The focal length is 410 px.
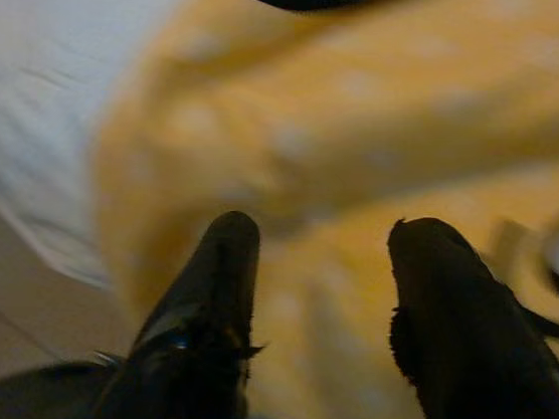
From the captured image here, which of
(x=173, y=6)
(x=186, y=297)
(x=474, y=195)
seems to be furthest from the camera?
(x=173, y=6)

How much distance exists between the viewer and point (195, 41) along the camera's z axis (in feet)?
0.61

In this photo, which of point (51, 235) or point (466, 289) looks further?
point (51, 235)

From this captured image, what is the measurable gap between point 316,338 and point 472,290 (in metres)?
0.10

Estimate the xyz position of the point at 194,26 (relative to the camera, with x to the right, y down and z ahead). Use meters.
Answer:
(-0.040, -0.087, 0.190)

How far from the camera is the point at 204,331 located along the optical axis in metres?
0.06

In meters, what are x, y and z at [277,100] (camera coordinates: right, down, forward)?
(-0.001, -0.045, 0.167)

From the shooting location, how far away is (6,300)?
0.88 meters

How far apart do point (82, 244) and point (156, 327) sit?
191 millimetres

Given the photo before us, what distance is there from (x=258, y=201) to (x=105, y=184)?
8.4cm

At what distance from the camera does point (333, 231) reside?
0.537ft

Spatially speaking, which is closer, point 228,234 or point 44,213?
point 228,234

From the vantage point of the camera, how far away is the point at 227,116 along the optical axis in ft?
0.57

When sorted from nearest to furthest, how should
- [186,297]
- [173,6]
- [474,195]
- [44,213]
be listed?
1. [186,297]
2. [474,195]
3. [173,6]
4. [44,213]

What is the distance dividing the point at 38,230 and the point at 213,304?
9.33 inches

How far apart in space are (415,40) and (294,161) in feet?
0.22

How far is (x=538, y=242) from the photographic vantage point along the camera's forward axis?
134mm

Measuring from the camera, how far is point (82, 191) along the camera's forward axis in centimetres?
21.0

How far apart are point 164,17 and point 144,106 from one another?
0.05 metres

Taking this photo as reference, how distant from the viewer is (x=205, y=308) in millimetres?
64

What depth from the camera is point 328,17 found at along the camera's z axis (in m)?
0.17

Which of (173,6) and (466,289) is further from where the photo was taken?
(173,6)

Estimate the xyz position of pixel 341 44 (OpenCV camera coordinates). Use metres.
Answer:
(0.026, -0.069, 0.166)
